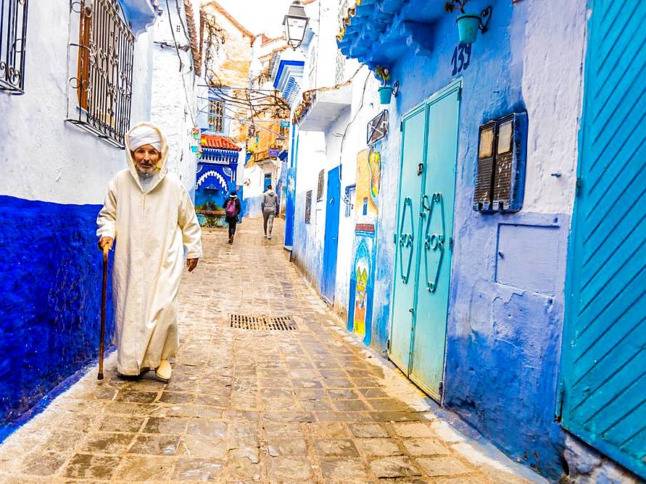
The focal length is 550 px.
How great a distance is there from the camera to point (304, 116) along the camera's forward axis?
1018 cm

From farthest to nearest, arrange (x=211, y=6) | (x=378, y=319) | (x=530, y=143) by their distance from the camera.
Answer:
1. (x=211, y=6)
2. (x=378, y=319)
3. (x=530, y=143)

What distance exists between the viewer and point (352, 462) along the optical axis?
3139mm

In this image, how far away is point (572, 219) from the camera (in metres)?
2.82

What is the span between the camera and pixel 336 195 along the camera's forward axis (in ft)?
30.5

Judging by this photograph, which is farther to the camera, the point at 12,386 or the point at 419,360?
the point at 419,360

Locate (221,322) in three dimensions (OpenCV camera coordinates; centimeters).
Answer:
(-135, 107, 729)

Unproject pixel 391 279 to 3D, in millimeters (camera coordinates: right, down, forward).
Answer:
(723, 392, 5782)

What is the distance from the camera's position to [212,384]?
4475 millimetres

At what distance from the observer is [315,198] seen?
11929 millimetres

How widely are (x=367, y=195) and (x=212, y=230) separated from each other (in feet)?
57.7

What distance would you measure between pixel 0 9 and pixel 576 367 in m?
3.69

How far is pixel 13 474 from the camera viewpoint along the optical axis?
8.88 ft

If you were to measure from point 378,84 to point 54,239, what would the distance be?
4559 mm

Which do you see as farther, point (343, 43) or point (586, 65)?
point (343, 43)

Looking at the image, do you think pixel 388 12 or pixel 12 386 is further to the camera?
pixel 388 12

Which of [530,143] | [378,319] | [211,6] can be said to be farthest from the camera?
[211,6]

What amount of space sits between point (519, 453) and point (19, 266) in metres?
3.18

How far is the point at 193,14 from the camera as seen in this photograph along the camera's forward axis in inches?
513

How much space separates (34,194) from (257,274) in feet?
28.6

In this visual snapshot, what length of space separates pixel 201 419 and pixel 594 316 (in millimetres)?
2481

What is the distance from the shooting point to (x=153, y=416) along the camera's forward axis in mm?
3626

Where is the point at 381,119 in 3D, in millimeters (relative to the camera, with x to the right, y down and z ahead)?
(696, -1467, 6606)
